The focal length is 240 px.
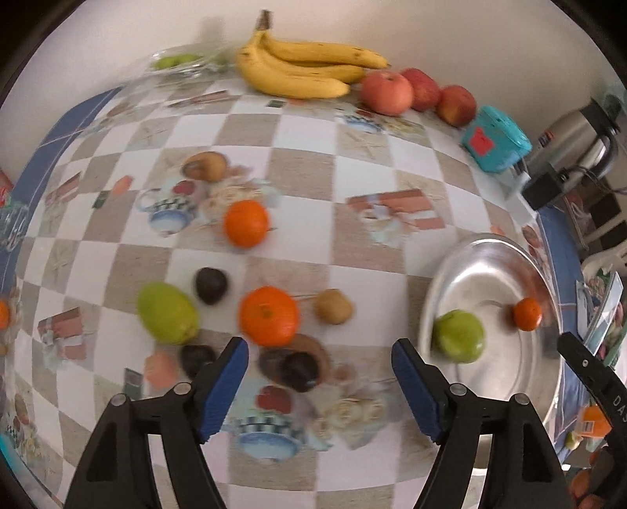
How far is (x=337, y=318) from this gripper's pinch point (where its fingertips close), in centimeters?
3.3

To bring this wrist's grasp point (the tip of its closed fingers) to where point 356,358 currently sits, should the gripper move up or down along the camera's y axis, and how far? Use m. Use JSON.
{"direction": "down", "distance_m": 0.026}

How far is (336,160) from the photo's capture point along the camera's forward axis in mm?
226

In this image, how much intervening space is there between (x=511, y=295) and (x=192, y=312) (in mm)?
311

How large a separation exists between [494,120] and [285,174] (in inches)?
11.66

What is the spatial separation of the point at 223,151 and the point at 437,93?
1.095 feet

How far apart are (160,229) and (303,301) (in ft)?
0.470

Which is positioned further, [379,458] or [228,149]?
[228,149]

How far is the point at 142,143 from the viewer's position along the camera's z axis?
204 mm

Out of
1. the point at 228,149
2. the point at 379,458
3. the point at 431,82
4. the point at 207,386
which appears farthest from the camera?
the point at 431,82

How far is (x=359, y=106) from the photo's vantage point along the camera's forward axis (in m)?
0.271

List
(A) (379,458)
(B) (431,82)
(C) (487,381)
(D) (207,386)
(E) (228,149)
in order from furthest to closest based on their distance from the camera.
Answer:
1. (B) (431,82)
2. (E) (228,149)
3. (C) (487,381)
4. (A) (379,458)
5. (D) (207,386)

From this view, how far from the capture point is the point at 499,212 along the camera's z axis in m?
0.251

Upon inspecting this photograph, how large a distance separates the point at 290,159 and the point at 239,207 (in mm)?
91

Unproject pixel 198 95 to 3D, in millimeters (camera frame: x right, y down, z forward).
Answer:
(-174, -266, 248)

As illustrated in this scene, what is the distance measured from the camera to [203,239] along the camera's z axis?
182 millimetres

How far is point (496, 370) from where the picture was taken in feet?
0.592

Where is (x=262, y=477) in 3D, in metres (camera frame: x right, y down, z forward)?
(-0.041, 0.149, 0.128)

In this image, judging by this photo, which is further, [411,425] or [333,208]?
[333,208]

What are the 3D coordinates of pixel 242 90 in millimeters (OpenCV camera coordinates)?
(-108, -268, 259)

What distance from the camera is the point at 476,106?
0.260 metres

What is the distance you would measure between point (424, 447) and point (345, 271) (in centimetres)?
16.7

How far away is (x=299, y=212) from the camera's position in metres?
0.201

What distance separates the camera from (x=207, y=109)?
0.233 m

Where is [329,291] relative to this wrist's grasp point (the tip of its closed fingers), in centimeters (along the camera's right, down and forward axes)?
(0.9, -2.4, 3.5)

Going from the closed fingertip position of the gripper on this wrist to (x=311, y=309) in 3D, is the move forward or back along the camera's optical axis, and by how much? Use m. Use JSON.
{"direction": "forward", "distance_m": 0.046}

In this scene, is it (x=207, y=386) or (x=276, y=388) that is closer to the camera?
(x=207, y=386)
